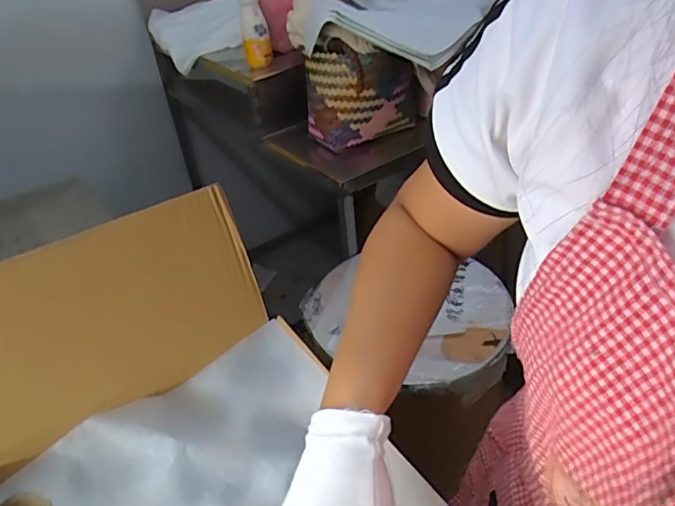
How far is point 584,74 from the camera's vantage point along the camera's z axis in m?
0.219

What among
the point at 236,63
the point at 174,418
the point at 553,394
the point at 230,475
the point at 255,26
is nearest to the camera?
the point at 553,394

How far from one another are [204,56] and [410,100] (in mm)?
580

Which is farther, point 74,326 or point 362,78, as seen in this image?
point 362,78

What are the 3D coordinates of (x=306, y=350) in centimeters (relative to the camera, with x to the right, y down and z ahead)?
(-3.0, 9.4, 51.4)

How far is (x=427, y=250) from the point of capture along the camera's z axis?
416 mm

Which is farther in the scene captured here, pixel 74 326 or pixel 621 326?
pixel 74 326

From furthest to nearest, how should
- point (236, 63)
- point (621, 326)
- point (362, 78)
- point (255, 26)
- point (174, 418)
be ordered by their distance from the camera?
1. point (236, 63)
2. point (255, 26)
3. point (362, 78)
4. point (174, 418)
5. point (621, 326)

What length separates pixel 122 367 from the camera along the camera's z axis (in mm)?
473

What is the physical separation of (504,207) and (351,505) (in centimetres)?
19.1

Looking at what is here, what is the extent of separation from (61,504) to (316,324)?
59.5cm

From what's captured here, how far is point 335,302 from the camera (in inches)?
40.71

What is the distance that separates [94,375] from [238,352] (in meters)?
0.130

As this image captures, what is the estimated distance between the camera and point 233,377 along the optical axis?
20.15 inches

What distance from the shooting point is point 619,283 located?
0.219 meters

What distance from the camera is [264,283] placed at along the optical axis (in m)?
2.028

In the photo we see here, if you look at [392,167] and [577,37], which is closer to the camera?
[577,37]

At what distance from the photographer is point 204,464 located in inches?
17.06

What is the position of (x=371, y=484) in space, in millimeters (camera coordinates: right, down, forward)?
(19, 128, 293)

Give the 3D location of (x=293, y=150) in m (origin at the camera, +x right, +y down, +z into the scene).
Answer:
(-0.101, -0.239, 1.233)

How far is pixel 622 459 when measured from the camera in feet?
0.733

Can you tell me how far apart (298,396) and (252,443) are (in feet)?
0.194

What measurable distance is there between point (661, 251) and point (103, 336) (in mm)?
420
